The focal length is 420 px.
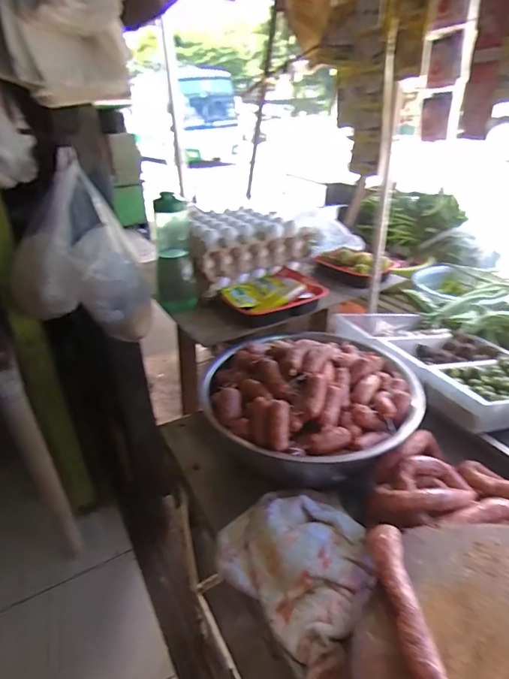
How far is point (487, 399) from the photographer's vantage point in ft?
2.236

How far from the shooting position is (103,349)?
4.119 ft

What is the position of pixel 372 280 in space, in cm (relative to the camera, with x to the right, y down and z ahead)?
(27.2, -13.6, 96.8)

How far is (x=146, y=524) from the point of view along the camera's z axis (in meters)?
1.452

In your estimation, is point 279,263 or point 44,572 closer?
point 279,263

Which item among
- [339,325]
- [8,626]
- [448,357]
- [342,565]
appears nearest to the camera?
[342,565]

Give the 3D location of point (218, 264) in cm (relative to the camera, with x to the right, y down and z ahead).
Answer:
(-8.0, -17.0, 94.6)

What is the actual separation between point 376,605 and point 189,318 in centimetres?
68.5

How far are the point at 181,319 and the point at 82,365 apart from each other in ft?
1.582

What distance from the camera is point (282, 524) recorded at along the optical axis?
593 mm

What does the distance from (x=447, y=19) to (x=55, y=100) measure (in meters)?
0.708

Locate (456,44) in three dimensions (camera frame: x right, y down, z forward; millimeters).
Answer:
(317, -461, 658)

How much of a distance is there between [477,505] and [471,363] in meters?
0.323

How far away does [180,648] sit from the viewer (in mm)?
1068

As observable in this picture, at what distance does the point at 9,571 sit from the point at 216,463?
2.956 ft

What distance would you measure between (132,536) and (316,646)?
1.108 m

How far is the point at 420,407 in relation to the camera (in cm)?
67.0

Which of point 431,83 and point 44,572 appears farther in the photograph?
point 44,572

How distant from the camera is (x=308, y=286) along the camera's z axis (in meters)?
0.910

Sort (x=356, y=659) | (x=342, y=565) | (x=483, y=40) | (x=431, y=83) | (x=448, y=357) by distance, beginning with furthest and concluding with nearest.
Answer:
1. (x=448, y=357)
2. (x=431, y=83)
3. (x=483, y=40)
4. (x=342, y=565)
5. (x=356, y=659)

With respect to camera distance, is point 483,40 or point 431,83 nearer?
point 483,40

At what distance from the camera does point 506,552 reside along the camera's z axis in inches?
19.04

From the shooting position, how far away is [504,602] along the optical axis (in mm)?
436
